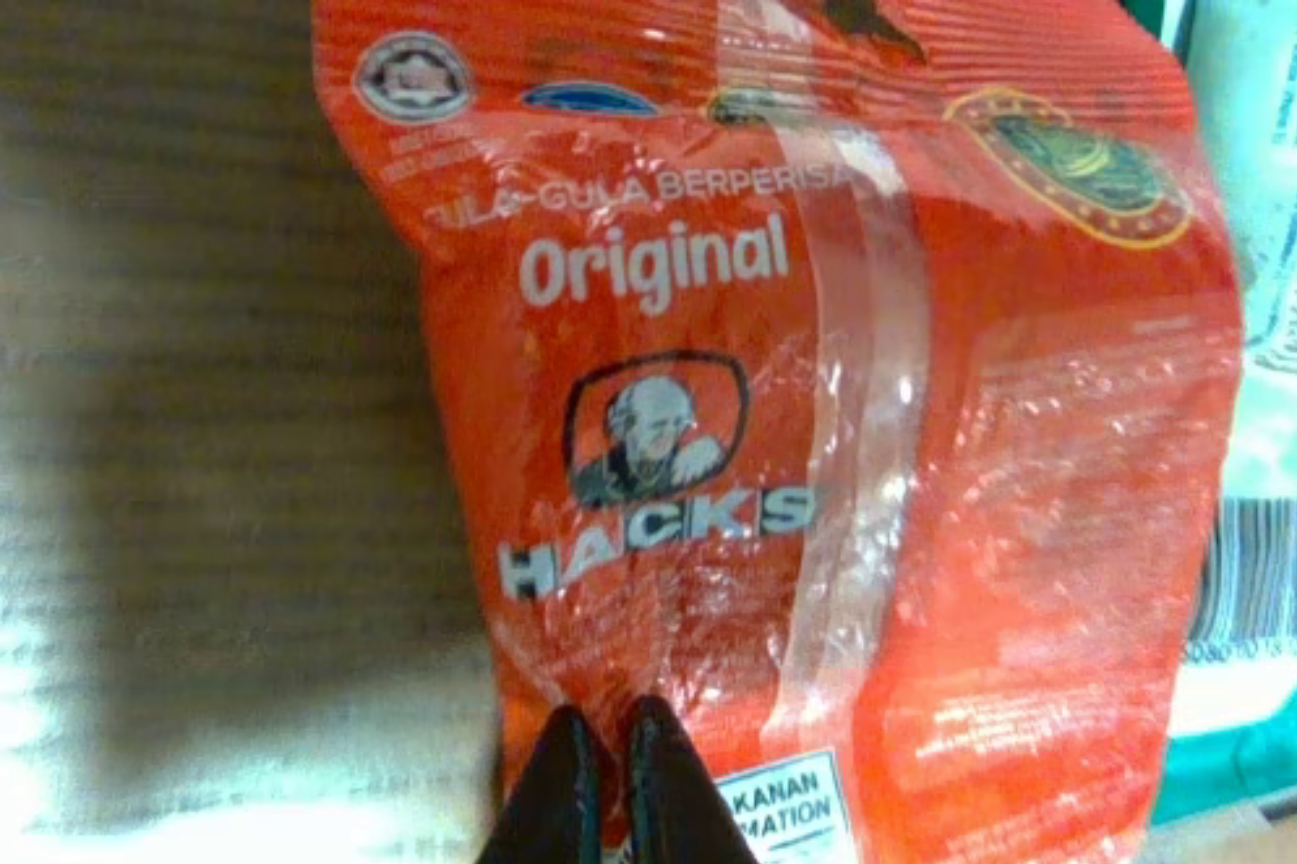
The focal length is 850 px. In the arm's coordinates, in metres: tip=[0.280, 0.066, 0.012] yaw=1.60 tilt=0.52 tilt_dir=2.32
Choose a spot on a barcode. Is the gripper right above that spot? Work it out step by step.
Barcode: at (1248, 612)
Where the gripper would land: (527, 706)
Gap right in the image ≈ 0.137 m
Gap up in the image ≈ 0.002 m
Image right, in the arm's axes = (cos(yaw), sin(yaw)) = (cos(1.60), sin(1.60)) = (-0.029, 1.000)
Image up, in the arm's axes = (-sin(yaw), cos(yaw)) = (-1.000, -0.029)
Move = gap right × image right + gap up × image up = 0.137 × (-0.029, 1.000) + 0.002 × (-1.000, -0.029) = (-0.006, 0.137) m
Target = tip + move = (0.280, 0.066) + (-0.006, 0.137) = (0.274, 0.203) m
Distance to move = √((-0.006)² + 0.137²) = 0.137 m
Lined up (within 0.02 m)? 0.137 ≥ 0.02, so no
